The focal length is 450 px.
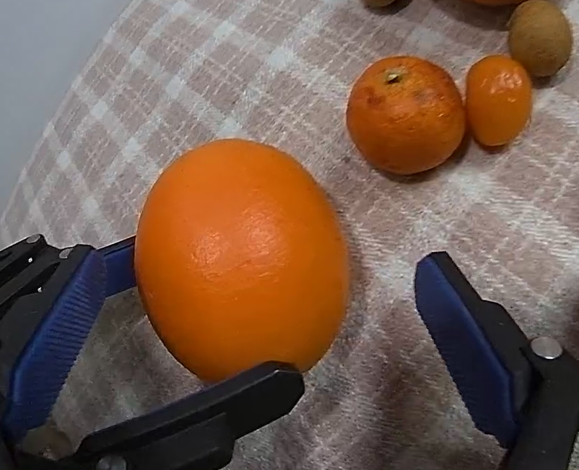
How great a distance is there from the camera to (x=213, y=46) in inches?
8.02

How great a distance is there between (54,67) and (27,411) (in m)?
0.269

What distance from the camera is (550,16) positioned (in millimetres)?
111

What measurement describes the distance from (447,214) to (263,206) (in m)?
0.060

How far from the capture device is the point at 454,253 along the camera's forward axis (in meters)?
0.132

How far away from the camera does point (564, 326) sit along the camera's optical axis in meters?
0.111

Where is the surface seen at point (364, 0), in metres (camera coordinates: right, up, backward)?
(0.032, 0.093, -0.160)

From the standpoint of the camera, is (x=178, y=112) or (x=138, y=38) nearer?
(x=178, y=112)

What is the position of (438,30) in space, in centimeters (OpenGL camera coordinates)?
(5.9, 7.6, -15.2)

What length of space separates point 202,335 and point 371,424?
0.061m

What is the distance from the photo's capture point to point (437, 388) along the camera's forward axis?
0.407ft

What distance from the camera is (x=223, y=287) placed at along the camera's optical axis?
111 millimetres

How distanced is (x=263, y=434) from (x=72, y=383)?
4.32 inches

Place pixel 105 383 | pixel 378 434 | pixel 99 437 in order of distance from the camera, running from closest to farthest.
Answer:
pixel 99 437, pixel 378 434, pixel 105 383

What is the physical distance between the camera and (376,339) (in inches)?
5.40

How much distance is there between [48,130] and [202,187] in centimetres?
21.8

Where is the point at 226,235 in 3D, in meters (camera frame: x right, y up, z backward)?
(-0.016, 0.000, -0.113)

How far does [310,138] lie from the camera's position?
0.543ft

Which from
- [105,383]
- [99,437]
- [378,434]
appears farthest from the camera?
[105,383]

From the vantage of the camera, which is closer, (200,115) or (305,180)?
(305,180)

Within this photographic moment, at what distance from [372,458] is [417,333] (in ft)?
0.140

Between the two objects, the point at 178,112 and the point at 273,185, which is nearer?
the point at 273,185

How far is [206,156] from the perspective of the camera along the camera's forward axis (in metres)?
0.126
